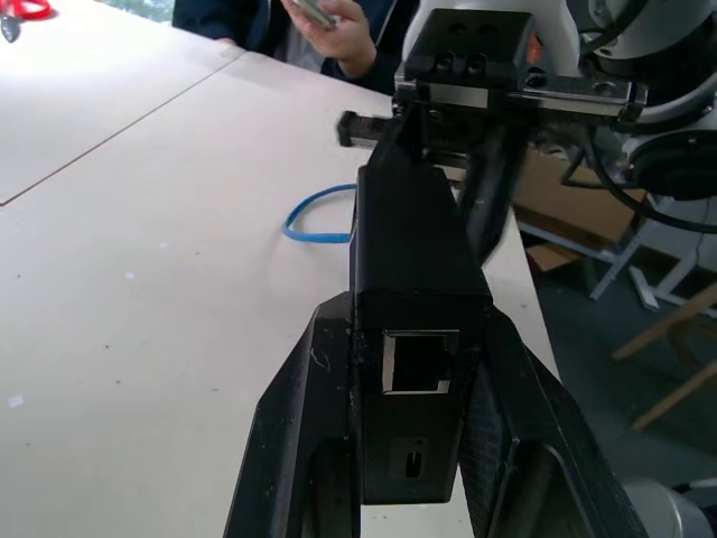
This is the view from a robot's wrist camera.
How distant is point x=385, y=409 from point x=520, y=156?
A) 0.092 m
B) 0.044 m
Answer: A)
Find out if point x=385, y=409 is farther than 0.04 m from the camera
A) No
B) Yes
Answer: B)
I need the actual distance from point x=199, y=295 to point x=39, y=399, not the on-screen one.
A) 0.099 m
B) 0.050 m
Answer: A)
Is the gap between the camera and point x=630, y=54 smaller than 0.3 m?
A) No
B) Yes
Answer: B)
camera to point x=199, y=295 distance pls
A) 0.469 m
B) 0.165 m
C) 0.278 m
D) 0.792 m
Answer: C)
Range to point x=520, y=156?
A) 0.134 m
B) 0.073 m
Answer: A)
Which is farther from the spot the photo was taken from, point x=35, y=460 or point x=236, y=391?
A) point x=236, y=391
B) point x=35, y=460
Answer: A)
